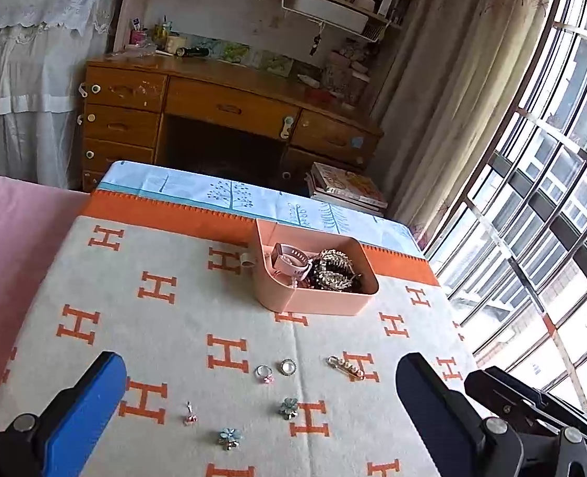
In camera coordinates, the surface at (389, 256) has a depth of 615 mm.
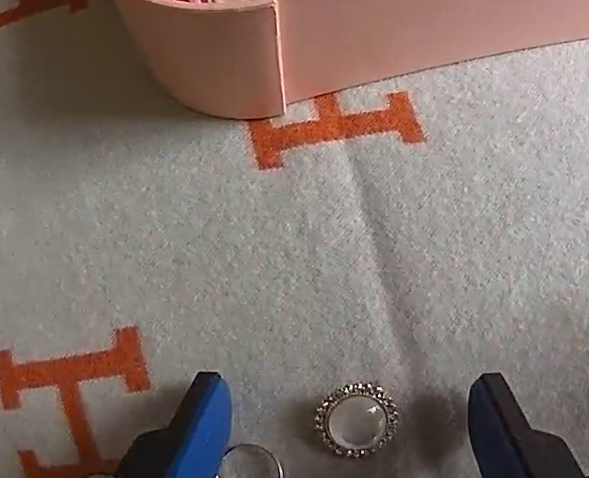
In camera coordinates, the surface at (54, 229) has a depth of 138 mm.
